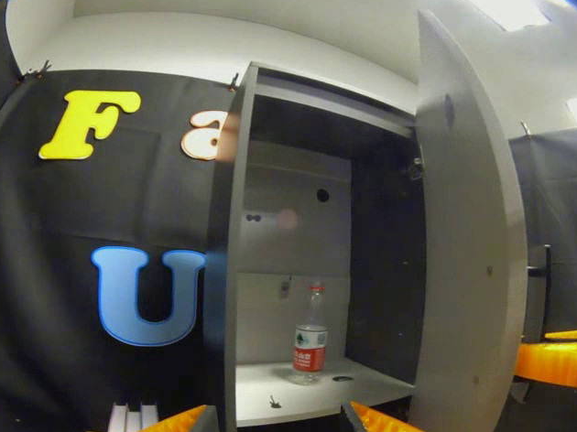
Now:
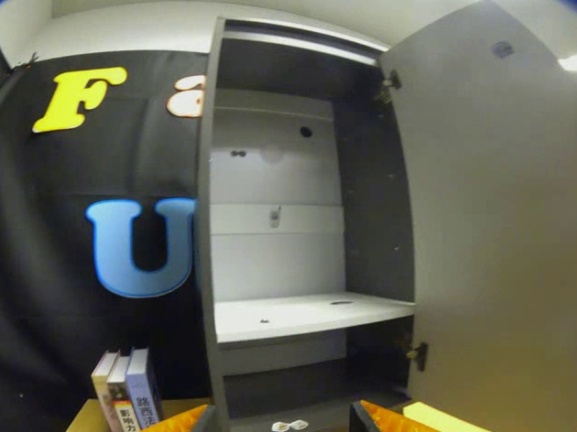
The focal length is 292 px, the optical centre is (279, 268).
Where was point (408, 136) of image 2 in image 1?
[429, 224]
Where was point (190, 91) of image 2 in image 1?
[206, 130]
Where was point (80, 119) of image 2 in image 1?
[88, 149]
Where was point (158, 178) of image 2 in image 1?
[167, 226]
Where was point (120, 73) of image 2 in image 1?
[134, 100]
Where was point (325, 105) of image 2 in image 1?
[344, 165]
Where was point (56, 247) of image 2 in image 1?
[59, 289]
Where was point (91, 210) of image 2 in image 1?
[96, 255]
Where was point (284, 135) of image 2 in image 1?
[300, 199]
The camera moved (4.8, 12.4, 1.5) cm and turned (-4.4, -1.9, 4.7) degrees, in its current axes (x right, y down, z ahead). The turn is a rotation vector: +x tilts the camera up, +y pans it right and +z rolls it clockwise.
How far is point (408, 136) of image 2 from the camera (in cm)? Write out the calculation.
Same point in image 1: (429, 224)
Lens distortion: too large to triangulate
Estimated depth ≈ 45.2 cm
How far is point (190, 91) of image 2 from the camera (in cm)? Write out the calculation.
Same point in image 1: (206, 130)
Lens distortion: too large to triangulate
Estimated depth ≈ 79.5 cm
